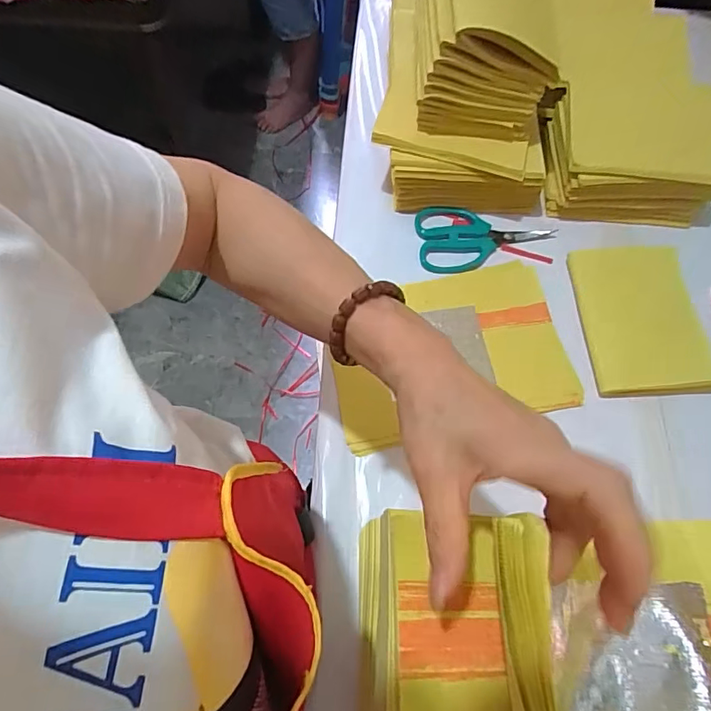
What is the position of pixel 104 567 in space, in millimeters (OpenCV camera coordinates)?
(-78, 66, 154)

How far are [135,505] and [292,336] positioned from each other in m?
1.35

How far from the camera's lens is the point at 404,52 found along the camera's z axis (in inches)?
21.75

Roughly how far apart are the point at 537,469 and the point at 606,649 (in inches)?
5.51

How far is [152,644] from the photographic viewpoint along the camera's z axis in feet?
0.51

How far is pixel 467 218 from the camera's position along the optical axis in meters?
0.56

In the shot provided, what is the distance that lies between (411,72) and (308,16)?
1.18m

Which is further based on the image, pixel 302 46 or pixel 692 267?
pixel 302 46

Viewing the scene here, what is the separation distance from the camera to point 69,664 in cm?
14.4

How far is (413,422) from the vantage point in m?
0.23

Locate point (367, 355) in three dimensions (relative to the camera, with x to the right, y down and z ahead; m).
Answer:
(0.006, 0.000, 0.266)

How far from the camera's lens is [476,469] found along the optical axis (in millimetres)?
208

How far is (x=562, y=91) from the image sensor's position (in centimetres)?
57.4

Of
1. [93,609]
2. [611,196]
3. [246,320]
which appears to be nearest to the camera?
[93,609]

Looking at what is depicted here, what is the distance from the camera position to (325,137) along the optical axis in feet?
6.23

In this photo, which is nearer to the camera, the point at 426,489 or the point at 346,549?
the point at 426,489

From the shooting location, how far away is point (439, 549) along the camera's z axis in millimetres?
205

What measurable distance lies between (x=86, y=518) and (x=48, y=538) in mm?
12

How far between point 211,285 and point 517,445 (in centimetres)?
147.3

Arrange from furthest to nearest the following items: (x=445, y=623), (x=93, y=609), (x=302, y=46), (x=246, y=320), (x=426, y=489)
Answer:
(x=302, y=46), (x=246, y=320), (x=445, y=623), (x=426, y=489), (x=93, y=609)

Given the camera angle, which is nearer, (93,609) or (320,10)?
(93,609)

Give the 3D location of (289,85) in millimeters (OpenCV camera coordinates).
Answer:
(-254, -1042, 1913)

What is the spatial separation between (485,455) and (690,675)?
171 millimetres
